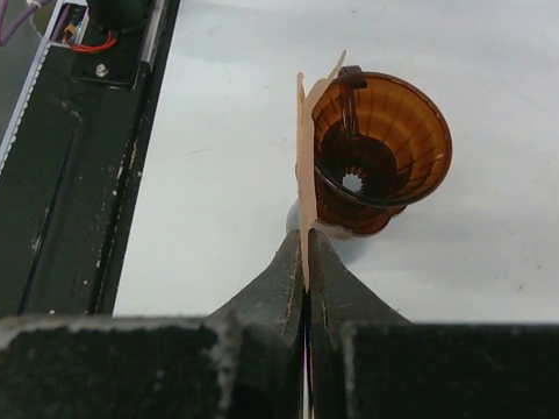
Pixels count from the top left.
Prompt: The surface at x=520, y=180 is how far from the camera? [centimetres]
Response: 54.0 centimetres

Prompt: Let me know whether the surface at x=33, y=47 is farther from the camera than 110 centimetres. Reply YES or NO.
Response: NO

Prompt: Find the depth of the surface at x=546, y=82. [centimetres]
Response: 60.2 centimetres

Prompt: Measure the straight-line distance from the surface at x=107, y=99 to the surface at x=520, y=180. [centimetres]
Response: 50.4 centimetres

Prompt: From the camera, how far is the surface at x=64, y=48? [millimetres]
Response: 552 millimetres

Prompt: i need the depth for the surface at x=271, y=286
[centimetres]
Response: 9.8 centimetres

